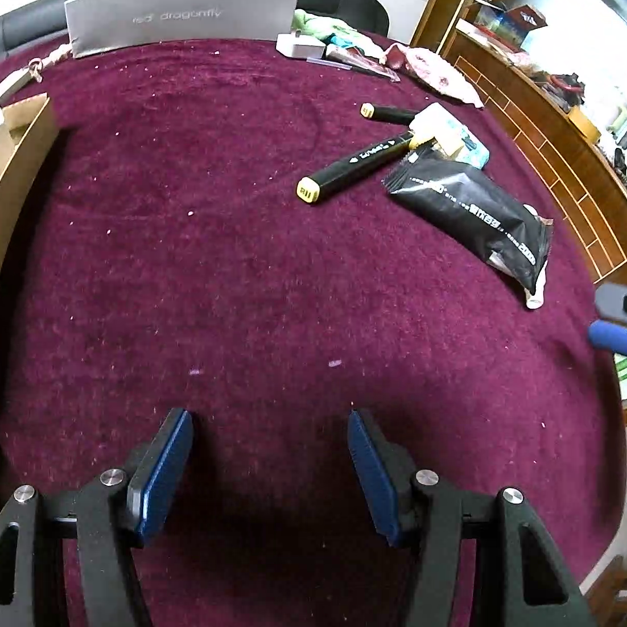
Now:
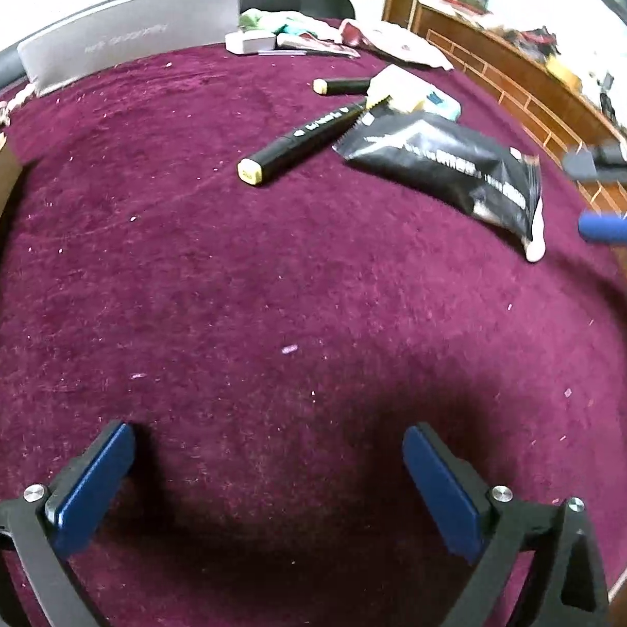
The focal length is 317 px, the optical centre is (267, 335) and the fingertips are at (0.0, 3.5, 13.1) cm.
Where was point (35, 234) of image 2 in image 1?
[77, 207]
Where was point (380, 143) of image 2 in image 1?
[423, 186]
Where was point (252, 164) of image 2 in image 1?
[312, 183]
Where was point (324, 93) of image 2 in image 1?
[370, 117]
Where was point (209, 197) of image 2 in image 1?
[267, 206]
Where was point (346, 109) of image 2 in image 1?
[393, 141]
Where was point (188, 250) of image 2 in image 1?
[248, 257]
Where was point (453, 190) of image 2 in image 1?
[475, 239]
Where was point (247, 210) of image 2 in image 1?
[302, 227]
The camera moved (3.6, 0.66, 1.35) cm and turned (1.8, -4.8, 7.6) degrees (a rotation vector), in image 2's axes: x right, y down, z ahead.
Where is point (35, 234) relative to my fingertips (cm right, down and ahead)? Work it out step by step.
In image 1: (77, 207)
Lens distortion: too large to triangulate
Estimated depth ≈ 15.0 cm
Right of the camera ≈ -14.3 cm
Down from the camera ≈ -6.2 cm
From the fingertips = (right, down, depth) - fingertips = (-14.3, -6.2, 15.0) - (0.0, 3.5, 13.1) = (-14.3, -9.7, 1.9) cm
Would closing now pinch that exact spot? no
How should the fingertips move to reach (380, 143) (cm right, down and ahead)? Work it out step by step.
In image 1: (423, 186)
Lens distortion: too large to triangulate
Estimated depth ≈ 15.0 cm
Right of the camera ≈ 6.5 cm
Down from the camera ≈ -11.0 cm
From the fingertips = (right, down, depth) - fingertips = (6.5, -11.0, 15.0) - (0.0, 3.5, 13.1) = (6.5, -14.5, 1.9) cm
Would closing now pinch that exact spot? no
